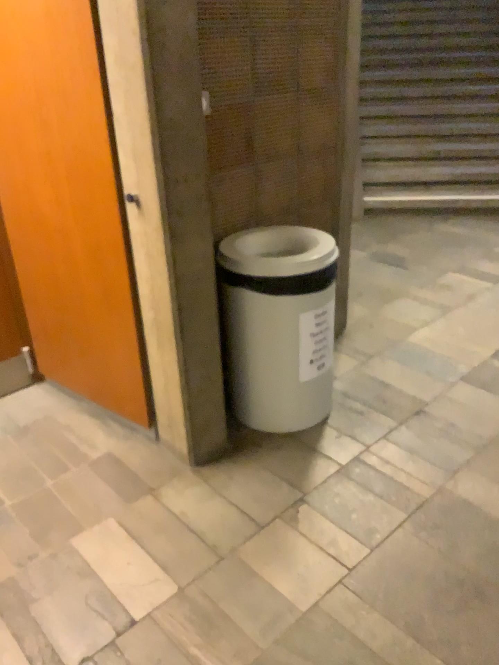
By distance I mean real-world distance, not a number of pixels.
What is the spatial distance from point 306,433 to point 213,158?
1.14 m

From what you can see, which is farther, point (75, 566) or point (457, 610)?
point (75, 566)

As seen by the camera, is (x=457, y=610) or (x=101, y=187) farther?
(x=101, y=187)

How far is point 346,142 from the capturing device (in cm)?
257

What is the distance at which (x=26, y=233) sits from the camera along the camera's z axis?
2.29m

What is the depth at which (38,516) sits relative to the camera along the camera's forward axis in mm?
1900

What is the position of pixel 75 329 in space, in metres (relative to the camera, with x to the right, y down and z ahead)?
(-0.71, 0.02, 2.31)

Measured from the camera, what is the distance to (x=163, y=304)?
183 centimetres

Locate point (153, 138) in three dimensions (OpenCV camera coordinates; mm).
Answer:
(-271, -535, 1597)

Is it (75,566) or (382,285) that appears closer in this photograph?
(75,566)

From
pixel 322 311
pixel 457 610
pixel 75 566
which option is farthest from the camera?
pixel 322 311

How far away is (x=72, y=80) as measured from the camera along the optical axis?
1.73 metres

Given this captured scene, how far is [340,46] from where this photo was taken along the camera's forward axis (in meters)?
2.37

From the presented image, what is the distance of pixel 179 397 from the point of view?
1.97m

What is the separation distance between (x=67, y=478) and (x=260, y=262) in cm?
107

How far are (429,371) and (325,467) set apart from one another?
2.79 feet

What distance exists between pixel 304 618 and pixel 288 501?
442 millimetres

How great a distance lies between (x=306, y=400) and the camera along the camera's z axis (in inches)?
87.3

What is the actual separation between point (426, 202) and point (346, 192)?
8.34 feet

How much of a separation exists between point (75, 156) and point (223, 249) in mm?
647

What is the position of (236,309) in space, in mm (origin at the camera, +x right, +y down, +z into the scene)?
(-44, -59, 2055)

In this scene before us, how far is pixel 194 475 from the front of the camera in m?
2.07

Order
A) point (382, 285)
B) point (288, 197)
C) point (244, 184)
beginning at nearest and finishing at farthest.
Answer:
point (244, 184)
point (288, 197)
point (382, 285)
